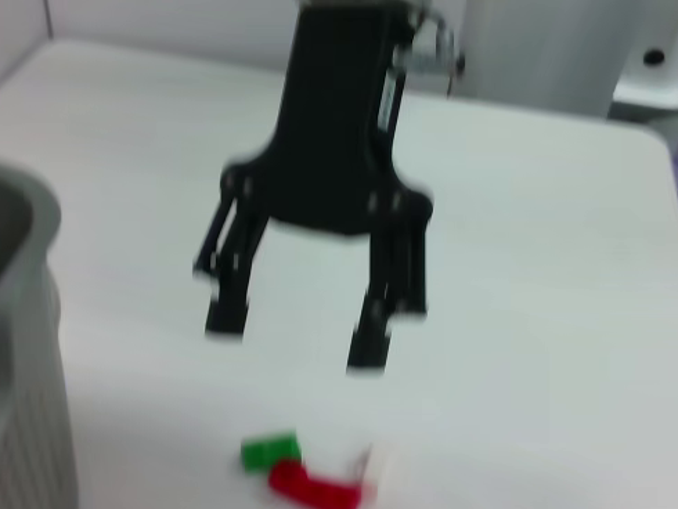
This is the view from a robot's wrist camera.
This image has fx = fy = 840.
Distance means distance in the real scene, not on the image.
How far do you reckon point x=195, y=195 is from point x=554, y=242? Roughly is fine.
28 centimetres
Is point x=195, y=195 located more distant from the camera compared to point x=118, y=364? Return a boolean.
True
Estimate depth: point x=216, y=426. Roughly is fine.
49 centimetres
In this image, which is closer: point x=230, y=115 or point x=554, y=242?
Point x=554, y=242
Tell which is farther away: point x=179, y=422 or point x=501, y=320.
Point x=501, y=320
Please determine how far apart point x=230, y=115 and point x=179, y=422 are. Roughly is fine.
34 centimetres
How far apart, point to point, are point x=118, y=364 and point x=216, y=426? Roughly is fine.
8 centimetres
